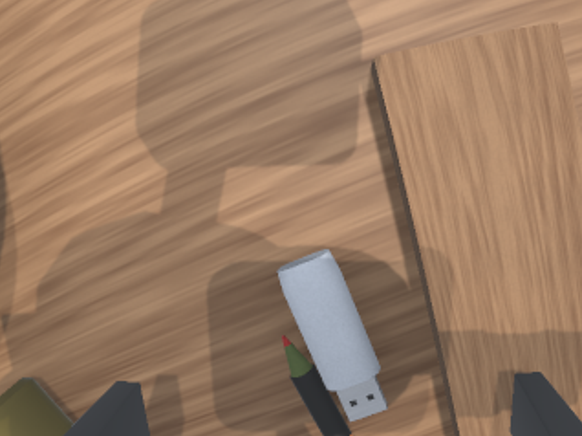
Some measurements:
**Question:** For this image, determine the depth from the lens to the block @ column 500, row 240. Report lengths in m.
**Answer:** 0.129

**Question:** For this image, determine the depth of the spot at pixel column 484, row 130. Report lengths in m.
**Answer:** 0.126

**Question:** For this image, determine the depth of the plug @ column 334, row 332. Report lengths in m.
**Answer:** 0.155

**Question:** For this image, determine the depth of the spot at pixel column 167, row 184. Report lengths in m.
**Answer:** 0.164

